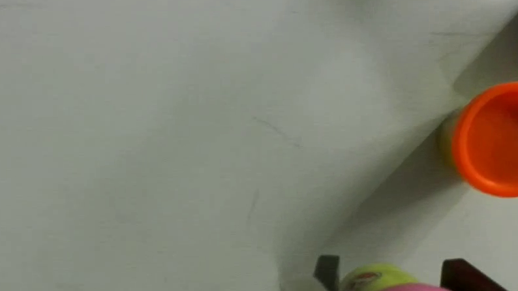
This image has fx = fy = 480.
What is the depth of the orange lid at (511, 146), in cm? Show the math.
Real size ≈ 5.0 cm
Endpoints: (511, 83), (511, 196)
Size in the image = 196 - 83 = 113 px
Distance = focal length × real size / size in the image = 480 × 5.0 / 113 = 21.2 cm
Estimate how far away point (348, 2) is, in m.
0.26
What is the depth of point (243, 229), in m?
0.27
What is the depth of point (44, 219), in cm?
27.2
